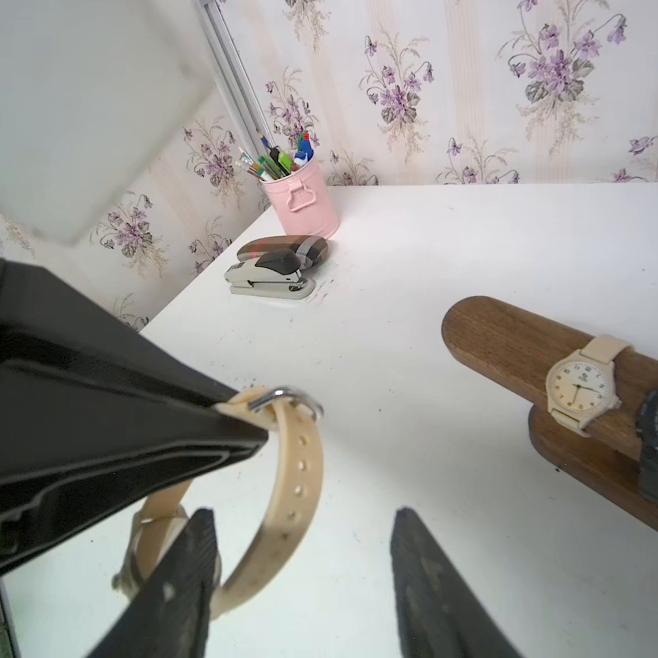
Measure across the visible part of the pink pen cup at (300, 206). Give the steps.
True size: about 8.2 cm
Opposite edges: (278, 217), (328, 194)
Apparent size = sqrt((328 - 278)^2 + (217 - 194)^2) = 55 px
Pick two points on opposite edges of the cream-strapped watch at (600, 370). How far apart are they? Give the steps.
True size: about 5.8 cm
Opposite edges: (554, 419), (627, 342)
Apparent size = sqrt((627 - 554)^2 + (419 - 342)^2) = 106 px
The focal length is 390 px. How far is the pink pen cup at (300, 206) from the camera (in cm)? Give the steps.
Depth = focal length * true size / apparent size = 390 * 8.2 / 55 = 58.1 cm
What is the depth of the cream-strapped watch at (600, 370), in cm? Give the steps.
Depth = focal length * true size / apparent size = 390 * 5.8 / 106 = 21.3 cm
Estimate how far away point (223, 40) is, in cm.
71.2
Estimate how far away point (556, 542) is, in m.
0.25
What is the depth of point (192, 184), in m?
0.76
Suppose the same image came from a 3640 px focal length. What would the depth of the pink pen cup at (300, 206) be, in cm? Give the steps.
Depth = focal length * true size / apparent size = 3640 * 8.2 / 55 = 542.7 cm
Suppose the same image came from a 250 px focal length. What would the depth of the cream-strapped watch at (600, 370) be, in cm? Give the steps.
Depth = focal length * true size / apparent size = 250 * 5.8 / 106 = 13.7 cm
